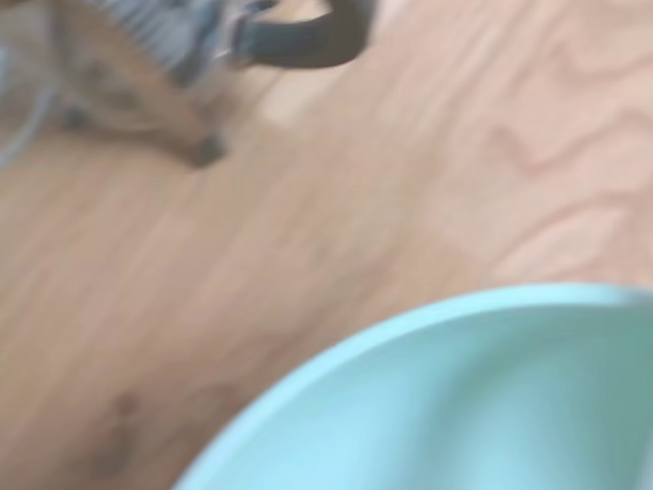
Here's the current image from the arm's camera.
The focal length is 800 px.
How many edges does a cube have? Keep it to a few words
12 edges

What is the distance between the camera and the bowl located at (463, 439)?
210 mm

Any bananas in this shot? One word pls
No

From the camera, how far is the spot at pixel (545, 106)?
257 mm

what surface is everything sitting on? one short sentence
It's a light brown wood-grain surface.

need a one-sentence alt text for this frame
A blurry close-up of a curved light turquoise dish on wood, with a dark curved object and a rack-like item near the top left.

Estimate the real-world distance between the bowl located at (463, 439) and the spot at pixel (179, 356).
100 mm

